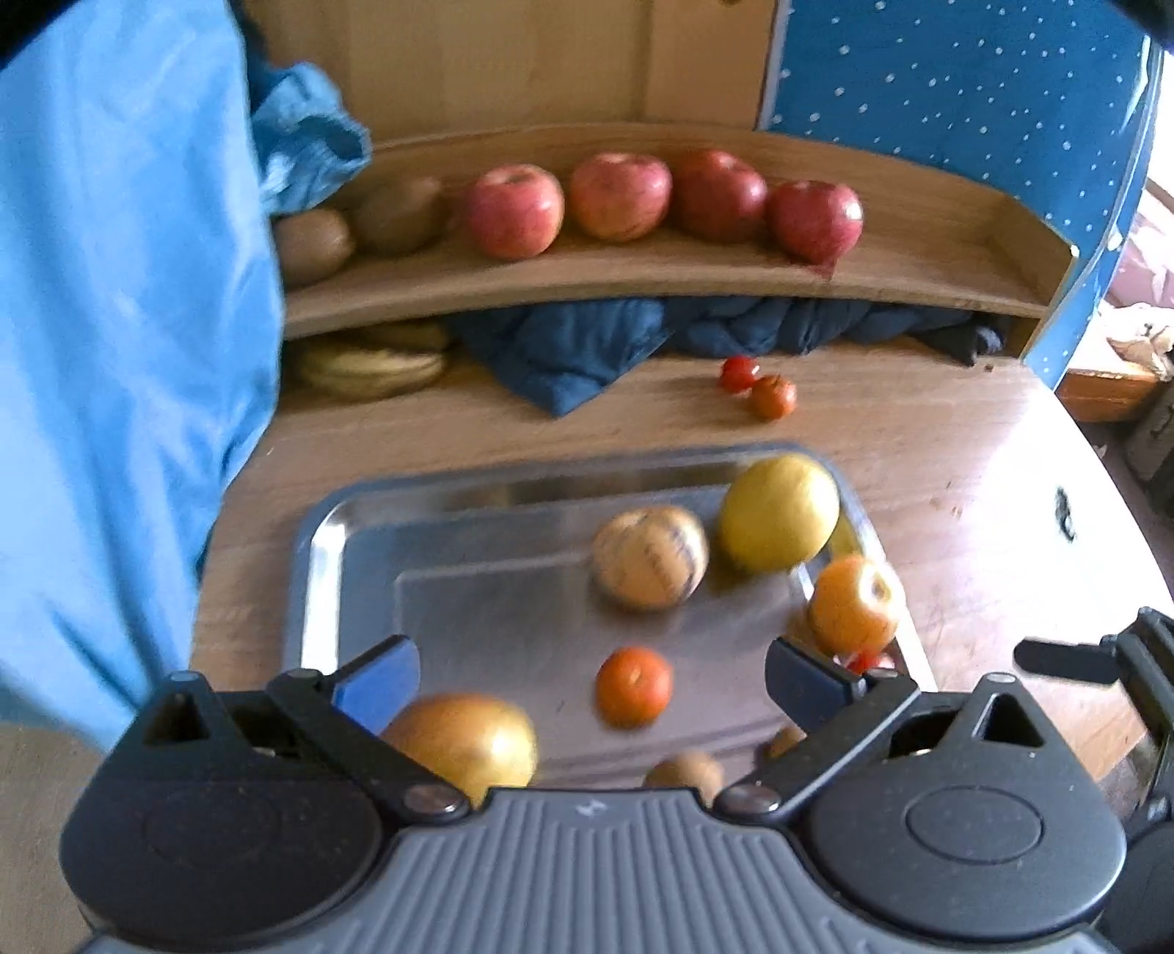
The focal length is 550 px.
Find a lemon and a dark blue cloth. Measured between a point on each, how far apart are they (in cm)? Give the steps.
Lemon: pixel (780, 511), depth ~ 24.2 cm
Dark blue cloth: pixel (556, 352), depth ~ 32.7 cm
Gap across the image ~ 14.7 cm
Depth gap = 32.7 - 24.2 = 8.5 cm
Distance = sqrt(gap across the image**2 + depth gap**2) = sqrt(14.7**2 + 8.5**2) = 17.0 cm
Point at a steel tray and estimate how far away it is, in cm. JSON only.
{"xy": [475, 564], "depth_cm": 27.5}
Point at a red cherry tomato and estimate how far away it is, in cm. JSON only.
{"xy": [739, 372], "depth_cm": 34.0}
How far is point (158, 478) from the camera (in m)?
0.210
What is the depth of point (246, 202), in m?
0.225
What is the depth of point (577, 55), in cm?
27.4
